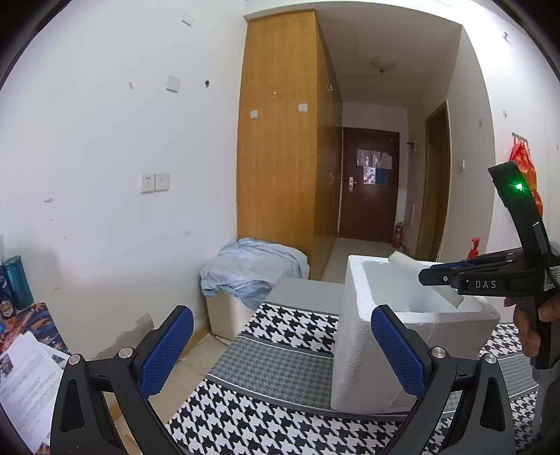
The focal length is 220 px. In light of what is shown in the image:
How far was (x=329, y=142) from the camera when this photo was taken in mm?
1821

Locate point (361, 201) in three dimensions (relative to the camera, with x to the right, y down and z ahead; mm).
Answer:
(1416, -740, 3610)

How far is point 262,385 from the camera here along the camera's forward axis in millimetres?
261

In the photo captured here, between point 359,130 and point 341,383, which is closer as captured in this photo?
point 341,383

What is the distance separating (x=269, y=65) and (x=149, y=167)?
1.18 meters

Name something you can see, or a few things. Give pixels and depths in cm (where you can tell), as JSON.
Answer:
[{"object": "box", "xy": [354, 315]}, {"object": "houndstooth cloth", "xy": [252, 420], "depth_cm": 20.1}, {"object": "roll", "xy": [402, 261]}]

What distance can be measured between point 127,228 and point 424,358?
38.92 inches

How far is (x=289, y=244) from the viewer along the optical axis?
1540 millimetres

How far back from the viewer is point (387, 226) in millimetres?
3566

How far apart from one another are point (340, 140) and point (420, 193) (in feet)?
4.78

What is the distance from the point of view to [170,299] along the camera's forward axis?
1027mm

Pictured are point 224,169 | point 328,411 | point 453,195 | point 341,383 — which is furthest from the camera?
point 453,195

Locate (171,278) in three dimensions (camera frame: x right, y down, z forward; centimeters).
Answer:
(-58.7, 18.8, 103.1)

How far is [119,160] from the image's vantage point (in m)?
0.64

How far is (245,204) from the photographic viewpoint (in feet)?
5.14

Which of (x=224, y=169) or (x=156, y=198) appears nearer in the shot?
(x=156, y=198)

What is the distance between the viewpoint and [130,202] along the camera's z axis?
29.02 inches

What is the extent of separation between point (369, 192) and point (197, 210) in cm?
318.9
